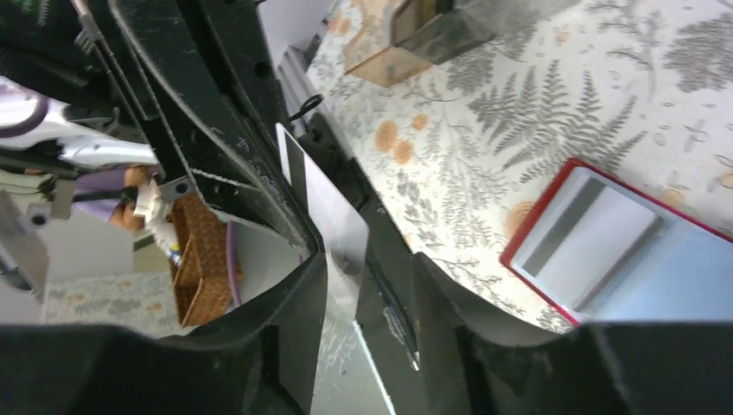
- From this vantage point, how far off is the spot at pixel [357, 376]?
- The z-distance from the camera to the spot at pixel [357, 376] is 449 millimetres.
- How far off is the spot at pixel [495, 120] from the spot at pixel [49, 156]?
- The 3D distance between the spot at pixel [49, 156] and the spot at pixel [495, 120] comes to 489 millimetres.
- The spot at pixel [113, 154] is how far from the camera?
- From the lens, the spot at pixel [113, 154] is about 432 millimetres away.
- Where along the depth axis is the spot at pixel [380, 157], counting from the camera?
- The camera is separated from the spot at pixel [380, 157] by 469 millimetres.
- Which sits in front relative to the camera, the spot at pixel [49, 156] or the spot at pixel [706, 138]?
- Between the spot at pixel [49, 156] and the spot at pixel [706, 138], the lens is nearest to the spot at pixel [706, 138].
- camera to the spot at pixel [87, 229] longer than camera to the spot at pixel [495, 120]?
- Yep.
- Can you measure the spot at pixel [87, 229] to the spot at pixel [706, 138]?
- The distance of the spot at pixel [87, 229] from the spot at pixel [706, 138] is about 2914 millimetres.
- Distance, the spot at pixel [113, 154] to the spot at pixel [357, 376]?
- The distance of the spot at pixel [113, 154] from the spot at pixel [357, 376] is about 389 millimetres.
